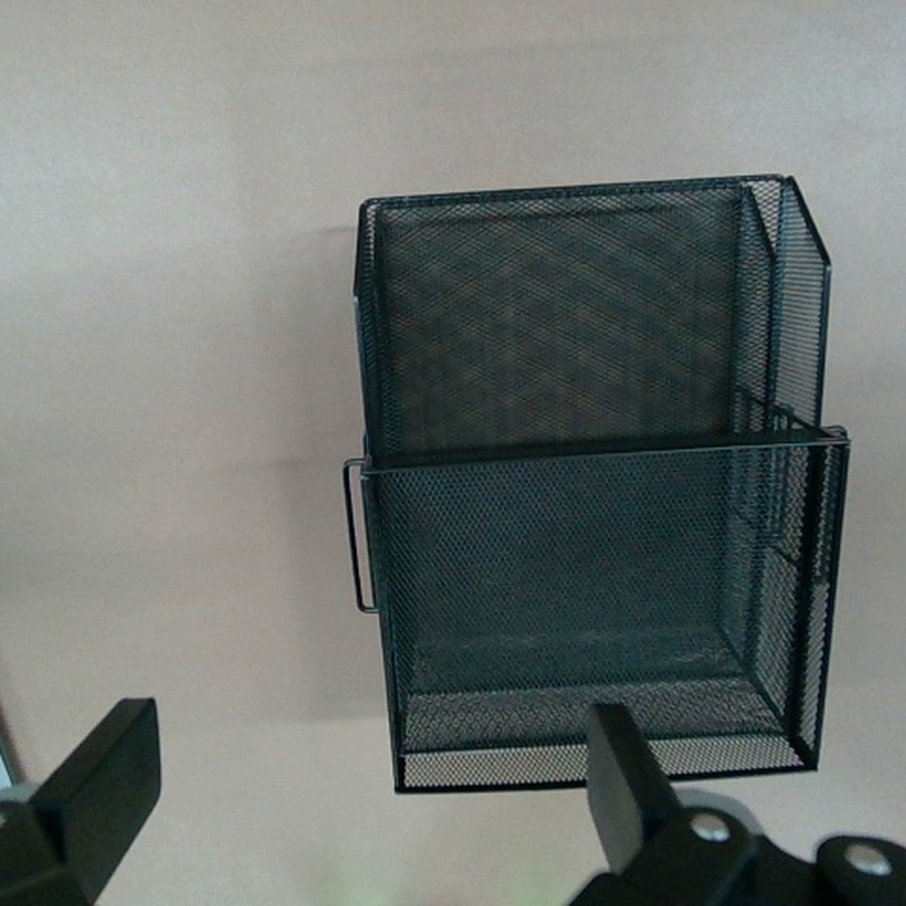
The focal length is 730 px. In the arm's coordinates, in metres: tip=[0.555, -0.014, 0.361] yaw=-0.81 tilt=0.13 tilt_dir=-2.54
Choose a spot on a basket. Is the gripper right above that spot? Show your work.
Basket: at (657, 367)
Where the gripper would land: (411, 473)
Gap right in the image ≈ 0.165 m
Gap up in the image ≈ 0.033 m
Image right, in the arm's axes = (cos(yaw), sin(yaw)) = (cos(-0.81), sin(-0.81)) = (0.689, -0.724)
Image up, in the arm's axes = (-sin(yaw), cos(yaw)) = (0.724, 0.689)
Move = gap right × image right + gap up × image up = 0.165 × (0.689, -0.724) + 0.033 × (0.724, 0.689) = (0.138, -0.097) m
Goal = tip + move = (0.555, -0.014) + (0.138, -0.097) = (0.693, -0.111) m
Length of the move = √(0.138² + (-0.097)²) = 0.169 m
Lined up (within 0.02 m)? 0.169 ≥ 0.02, so no
